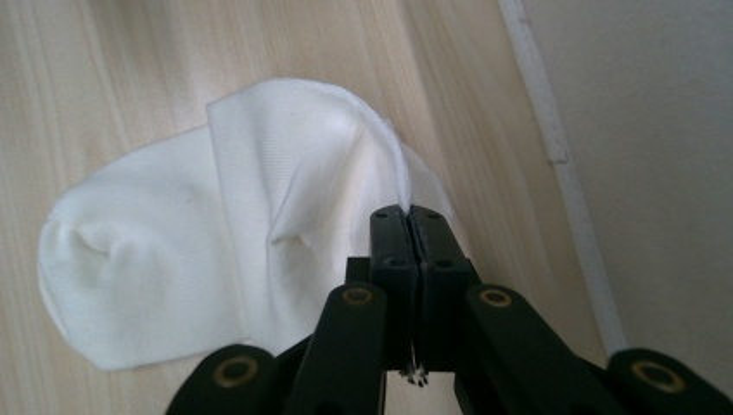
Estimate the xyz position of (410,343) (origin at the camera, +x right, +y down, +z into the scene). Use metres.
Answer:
(0.009, 0.028, 0.078)

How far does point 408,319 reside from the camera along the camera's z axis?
7.7cm

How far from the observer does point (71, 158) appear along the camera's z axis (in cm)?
15.2

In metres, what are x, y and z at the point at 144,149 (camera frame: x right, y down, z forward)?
(-0.089, -0.023, 0.151)

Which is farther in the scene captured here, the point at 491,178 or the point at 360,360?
the point at 491,178

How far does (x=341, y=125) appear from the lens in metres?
0.116

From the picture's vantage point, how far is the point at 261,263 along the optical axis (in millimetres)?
132

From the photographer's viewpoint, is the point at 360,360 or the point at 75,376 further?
the point at 75,376

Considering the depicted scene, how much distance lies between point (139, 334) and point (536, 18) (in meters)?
0.191

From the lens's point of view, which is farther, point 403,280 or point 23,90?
point 23,90

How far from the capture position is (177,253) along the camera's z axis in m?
0.148

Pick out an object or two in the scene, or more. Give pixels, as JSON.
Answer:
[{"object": "bin wall", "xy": [649, 156]}]

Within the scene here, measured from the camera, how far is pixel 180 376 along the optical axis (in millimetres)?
146

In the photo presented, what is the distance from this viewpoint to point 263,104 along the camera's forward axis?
12.2cm

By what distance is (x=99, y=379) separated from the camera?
0.147 m

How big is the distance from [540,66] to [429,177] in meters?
0.057

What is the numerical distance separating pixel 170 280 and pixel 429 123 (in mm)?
119

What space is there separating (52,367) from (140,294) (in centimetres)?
4.6
